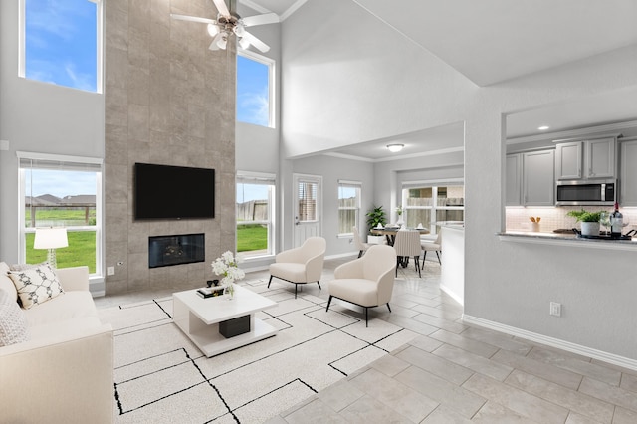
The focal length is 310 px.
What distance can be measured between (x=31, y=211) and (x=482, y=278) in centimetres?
593

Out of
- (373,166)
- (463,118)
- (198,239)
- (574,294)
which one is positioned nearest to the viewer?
(574,294)

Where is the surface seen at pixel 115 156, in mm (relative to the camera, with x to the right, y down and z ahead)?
(-3137, -856, 4738)

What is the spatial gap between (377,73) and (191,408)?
178 inches

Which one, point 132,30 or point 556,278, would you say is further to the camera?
point 132,30

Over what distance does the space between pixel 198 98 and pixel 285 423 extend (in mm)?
5338

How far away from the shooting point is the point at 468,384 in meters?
2.33

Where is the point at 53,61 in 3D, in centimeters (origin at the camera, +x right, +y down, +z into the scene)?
(-382, -217, 440)

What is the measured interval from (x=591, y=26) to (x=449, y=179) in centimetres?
540

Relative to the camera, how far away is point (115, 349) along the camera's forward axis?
289 cm

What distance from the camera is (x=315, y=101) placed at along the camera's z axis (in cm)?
573

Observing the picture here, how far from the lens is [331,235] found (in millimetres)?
8102

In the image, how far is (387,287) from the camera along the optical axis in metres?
3.67

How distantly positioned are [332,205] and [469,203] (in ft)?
15.6

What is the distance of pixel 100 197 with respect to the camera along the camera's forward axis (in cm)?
472

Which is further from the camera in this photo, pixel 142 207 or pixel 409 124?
pixel 142 207

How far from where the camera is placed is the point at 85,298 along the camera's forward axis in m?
3.14

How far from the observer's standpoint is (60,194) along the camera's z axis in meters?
4.45

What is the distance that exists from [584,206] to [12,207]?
8859mm

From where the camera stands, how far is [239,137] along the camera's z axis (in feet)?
20.2

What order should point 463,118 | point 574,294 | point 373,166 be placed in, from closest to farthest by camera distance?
1. point 574,294
2. point 463,118
3. point 373,166

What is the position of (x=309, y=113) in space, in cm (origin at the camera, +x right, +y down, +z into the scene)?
(-18, -189, 588)

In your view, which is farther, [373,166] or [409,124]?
[373,166]
